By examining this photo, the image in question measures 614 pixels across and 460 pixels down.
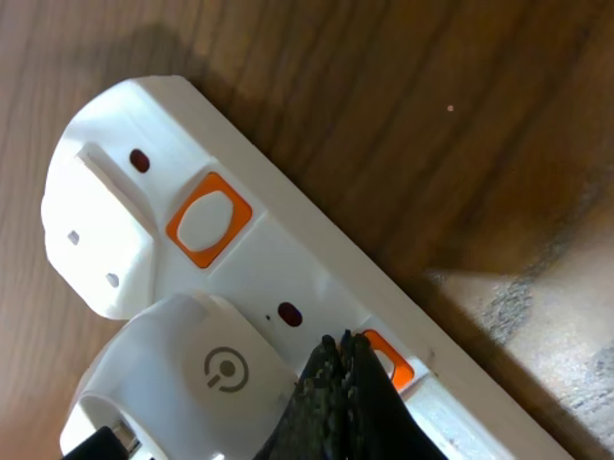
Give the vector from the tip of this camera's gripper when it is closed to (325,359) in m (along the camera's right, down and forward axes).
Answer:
(-0.002, -0.008, -0.009)

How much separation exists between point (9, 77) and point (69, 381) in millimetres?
165

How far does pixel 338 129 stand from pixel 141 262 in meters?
0.064

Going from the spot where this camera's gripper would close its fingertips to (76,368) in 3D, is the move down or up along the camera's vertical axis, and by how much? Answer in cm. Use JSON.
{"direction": "down", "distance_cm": 4.1}

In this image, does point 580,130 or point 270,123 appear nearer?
point 580,130

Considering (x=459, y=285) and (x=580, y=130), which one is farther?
(x=459, y=285)

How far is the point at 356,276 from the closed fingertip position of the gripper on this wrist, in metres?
0.025

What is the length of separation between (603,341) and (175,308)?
9.4 cm

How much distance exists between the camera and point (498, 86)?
0.268ft

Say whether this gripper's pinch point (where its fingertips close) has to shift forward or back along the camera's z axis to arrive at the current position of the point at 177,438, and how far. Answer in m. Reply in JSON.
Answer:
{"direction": "back", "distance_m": 0.018}

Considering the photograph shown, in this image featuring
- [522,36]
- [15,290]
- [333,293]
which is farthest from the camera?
[15,290]

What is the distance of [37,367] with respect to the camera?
0.843 ft

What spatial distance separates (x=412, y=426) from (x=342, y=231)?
0.059 metres

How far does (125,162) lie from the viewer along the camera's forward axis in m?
0.108

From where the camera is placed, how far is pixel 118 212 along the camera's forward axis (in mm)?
111

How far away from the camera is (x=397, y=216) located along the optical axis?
4.06 inches

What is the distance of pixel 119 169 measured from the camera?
0.110m

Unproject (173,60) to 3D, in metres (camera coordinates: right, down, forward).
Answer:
(-0.038, -0.049, 0.121)

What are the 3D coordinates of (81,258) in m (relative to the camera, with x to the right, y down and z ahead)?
(-0.068, 0.009, 0.128)

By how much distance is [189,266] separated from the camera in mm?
109

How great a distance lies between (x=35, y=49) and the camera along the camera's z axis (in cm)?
15.1

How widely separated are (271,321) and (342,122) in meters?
0.052

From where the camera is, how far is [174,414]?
0.254 ft

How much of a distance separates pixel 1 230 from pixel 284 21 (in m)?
0.194

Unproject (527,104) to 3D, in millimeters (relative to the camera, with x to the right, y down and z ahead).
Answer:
(44, -25, 80)

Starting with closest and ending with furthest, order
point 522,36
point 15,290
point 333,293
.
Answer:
point 522,36 → point 333,293 → point 15,290

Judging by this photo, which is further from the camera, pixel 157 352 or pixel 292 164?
pixel 292 164
